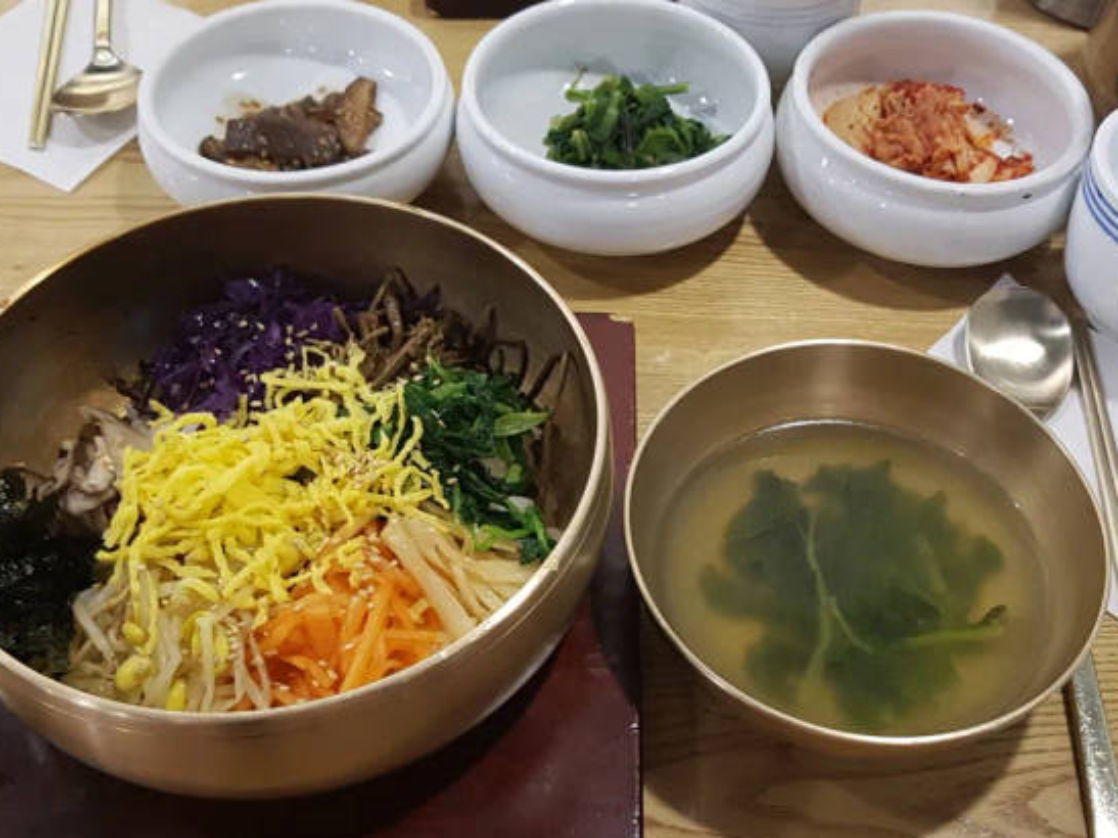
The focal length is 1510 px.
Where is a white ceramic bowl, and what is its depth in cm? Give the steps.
Position in the image: (912, 197)
Endpoints: (777, 123), (1084, 156)
Span in the image = √((1084 − 777)² + (156 − 123)²) = 309 px
Physical span ≈ 10.3 cm
Depth = focal length × physical span / span in the image = 1510 × 10.3 / 309 = 50.3 cm
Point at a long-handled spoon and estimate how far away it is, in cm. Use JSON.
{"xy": [1039, 385], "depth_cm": 47.4}
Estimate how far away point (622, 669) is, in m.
0.402
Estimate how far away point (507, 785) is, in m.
0.381
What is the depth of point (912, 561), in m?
0.419
